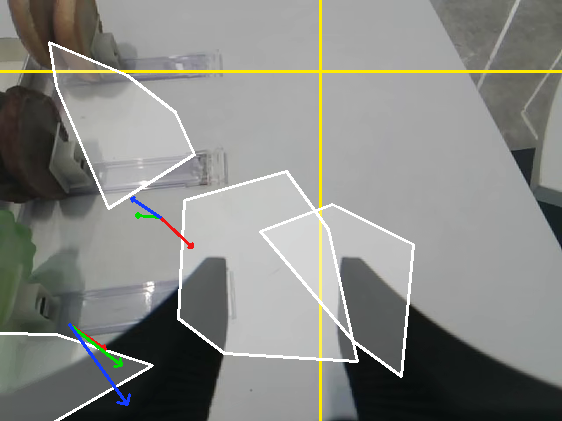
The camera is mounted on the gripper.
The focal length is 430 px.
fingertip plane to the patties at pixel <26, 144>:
21 cm
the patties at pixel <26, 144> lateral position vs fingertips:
left: 19 cm
